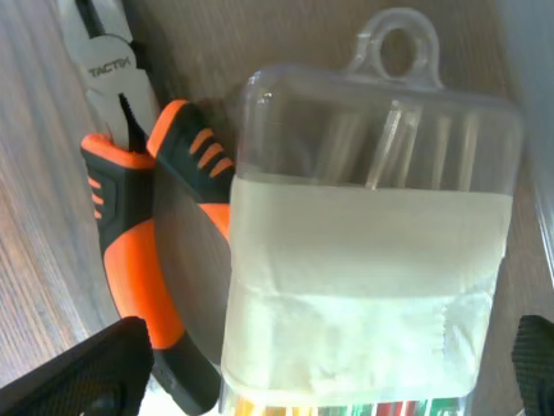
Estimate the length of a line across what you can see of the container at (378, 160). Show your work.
Actual size: about 6.6 cm
Opposite edges: (232, 206), (508, 222)
Size in the image = sqrt((508 - 232)^2 + (222 - 206)^2) = 276 px
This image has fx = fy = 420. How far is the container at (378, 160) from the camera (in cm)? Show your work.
Depth = focal length * actual size / size in the image = 420 * 6.6 / 276 = 10.0 cm
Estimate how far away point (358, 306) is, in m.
0.09
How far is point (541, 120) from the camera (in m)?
0.13
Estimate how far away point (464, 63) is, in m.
0.13
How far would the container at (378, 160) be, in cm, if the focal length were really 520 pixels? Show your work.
Depth = focal length * actual size / size in the image = 520 * 6.6 / 276 = 12.4 cm
